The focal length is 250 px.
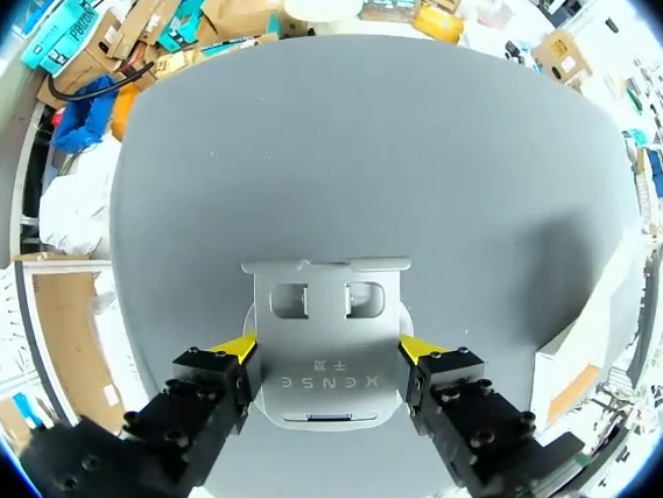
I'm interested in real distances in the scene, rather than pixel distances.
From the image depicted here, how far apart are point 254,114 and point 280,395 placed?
0.818ft

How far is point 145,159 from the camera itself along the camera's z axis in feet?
0.706

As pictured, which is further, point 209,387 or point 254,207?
point 254,207

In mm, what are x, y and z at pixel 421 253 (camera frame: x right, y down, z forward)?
(85, 5, 223)

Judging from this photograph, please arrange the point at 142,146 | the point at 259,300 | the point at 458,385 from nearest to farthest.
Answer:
the point at 458,385, the point at 259,300, the point at 142,146

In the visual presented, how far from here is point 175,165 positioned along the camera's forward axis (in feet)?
0.713

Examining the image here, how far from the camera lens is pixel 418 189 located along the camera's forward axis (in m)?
0.224

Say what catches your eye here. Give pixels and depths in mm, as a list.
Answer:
- grey metal stand (326, 322): 98 mm

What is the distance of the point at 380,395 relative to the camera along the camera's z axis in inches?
3.80

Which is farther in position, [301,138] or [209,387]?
[301,138]

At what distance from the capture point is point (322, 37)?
22.6 centimetres

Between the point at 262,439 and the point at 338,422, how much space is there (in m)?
0.196

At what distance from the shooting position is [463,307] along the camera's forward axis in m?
0.222

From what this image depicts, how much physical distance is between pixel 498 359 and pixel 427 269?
155 mm

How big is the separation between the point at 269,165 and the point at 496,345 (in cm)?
31.7

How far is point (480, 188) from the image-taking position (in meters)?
0.226

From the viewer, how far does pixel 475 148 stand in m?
0.227

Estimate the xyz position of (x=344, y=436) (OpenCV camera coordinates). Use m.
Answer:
(0.014, 0.209, 0.215)
